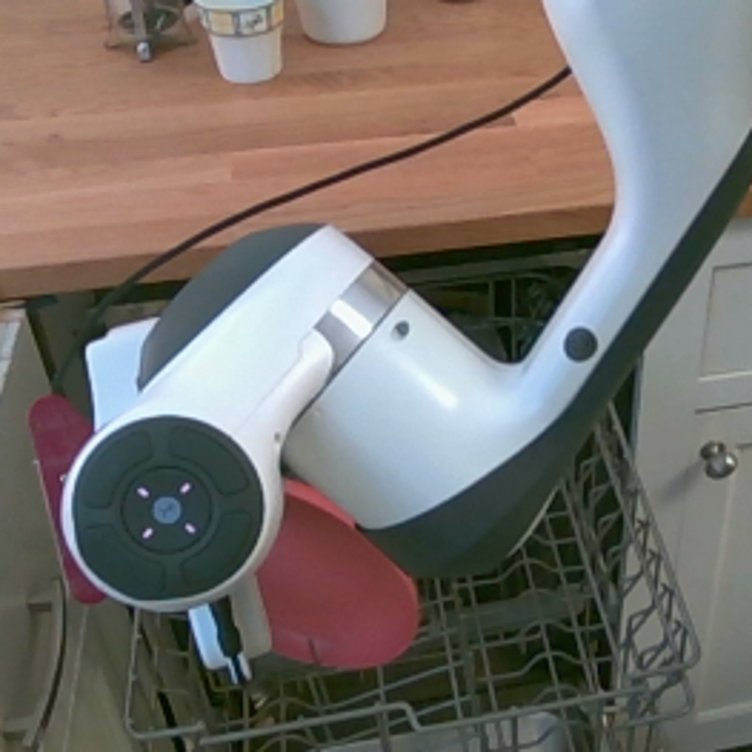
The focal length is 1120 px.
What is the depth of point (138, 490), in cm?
41.9
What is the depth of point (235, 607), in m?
0.590
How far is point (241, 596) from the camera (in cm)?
59.1
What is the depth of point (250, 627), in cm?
59.1
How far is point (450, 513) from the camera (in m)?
0.480
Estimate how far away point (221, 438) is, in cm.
42.3
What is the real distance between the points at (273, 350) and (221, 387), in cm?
2.8
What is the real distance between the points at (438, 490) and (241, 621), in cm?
17.8
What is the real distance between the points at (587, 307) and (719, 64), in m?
0.111
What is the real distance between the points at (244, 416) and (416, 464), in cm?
7.9
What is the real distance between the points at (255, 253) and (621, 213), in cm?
15.7
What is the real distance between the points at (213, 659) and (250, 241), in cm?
23.7
